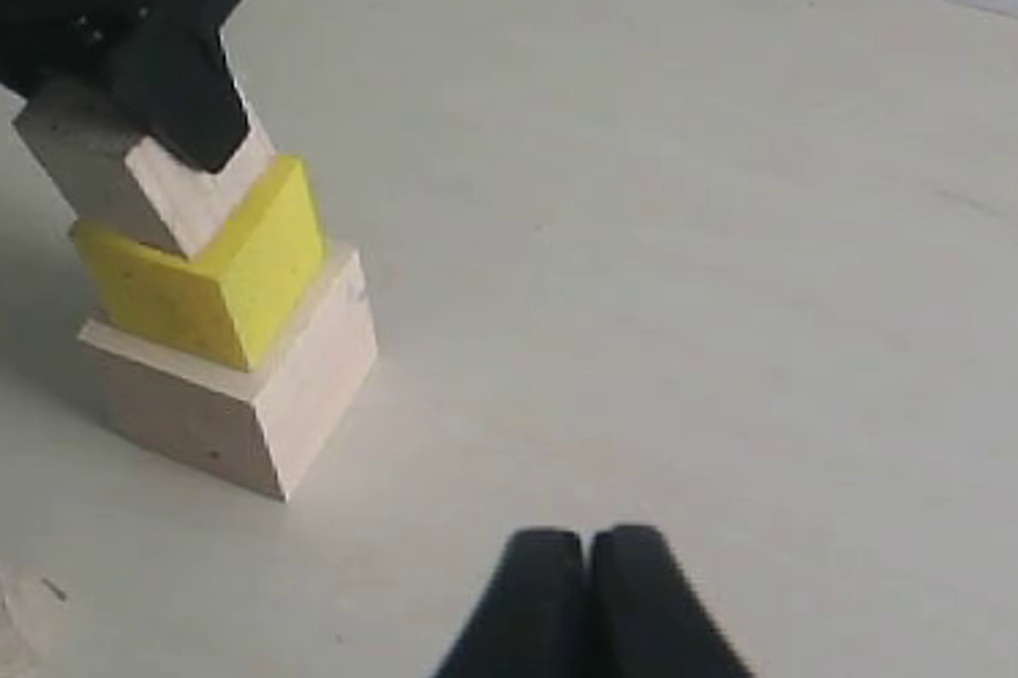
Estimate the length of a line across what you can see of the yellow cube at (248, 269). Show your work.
Real span: about 8.3 cm
Opposite edges: (111, 313), (326, 245)
Span in pixels = sqrt((326 - 111)^2 + (313 - 245)^2) = 225 px
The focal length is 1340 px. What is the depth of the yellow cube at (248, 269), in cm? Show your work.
Distance = focal length * real span / span in pixels = 1340 * 8.3 / 225 = 49.4 cm
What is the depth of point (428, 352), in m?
0.61
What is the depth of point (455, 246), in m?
0.65
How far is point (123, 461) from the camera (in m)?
0.57
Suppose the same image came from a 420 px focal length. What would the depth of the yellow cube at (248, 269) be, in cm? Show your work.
Distance = focal length * real span / span in pixels = 420 * 8.3 / 225 = 15.5 cm
